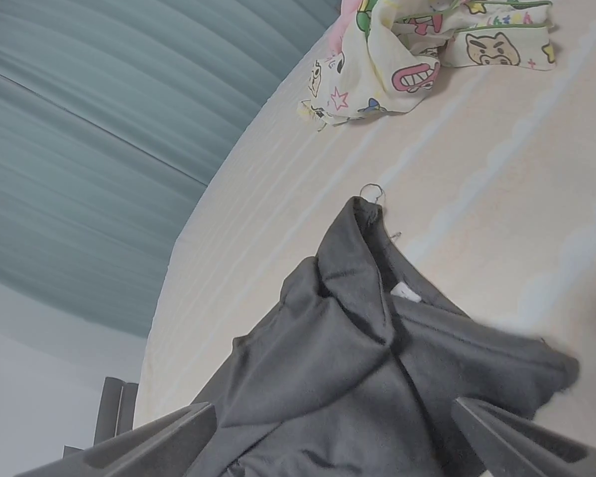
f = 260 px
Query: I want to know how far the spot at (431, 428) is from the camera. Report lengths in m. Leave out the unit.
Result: 0.08
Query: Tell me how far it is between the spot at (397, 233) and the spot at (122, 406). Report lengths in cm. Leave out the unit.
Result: 242
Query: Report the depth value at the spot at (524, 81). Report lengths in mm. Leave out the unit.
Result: 137
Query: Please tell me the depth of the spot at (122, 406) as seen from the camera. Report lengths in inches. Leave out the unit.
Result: 62
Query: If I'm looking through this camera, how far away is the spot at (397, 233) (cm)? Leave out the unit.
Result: 17
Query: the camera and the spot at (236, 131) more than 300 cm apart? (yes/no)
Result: no
